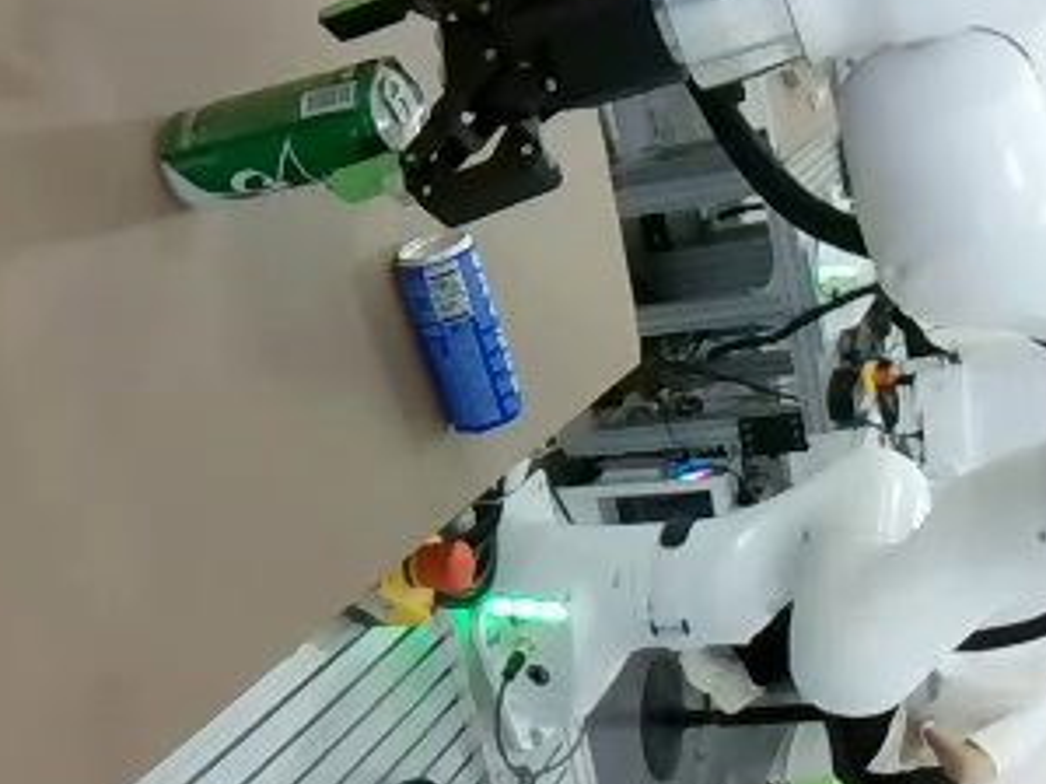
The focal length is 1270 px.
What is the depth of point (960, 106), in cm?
45.9
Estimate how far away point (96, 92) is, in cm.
59.4
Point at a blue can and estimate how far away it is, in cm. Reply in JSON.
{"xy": [439, 271], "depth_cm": 80.9}
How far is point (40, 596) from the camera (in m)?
0.55
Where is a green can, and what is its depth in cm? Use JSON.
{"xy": [330, 131], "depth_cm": 57.6}
